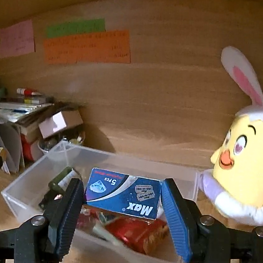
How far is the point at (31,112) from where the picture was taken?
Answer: About 35 cm
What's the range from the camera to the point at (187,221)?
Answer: About 8 cm
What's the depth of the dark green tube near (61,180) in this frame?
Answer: About 30 cm
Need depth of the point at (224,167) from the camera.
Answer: About 26 cm
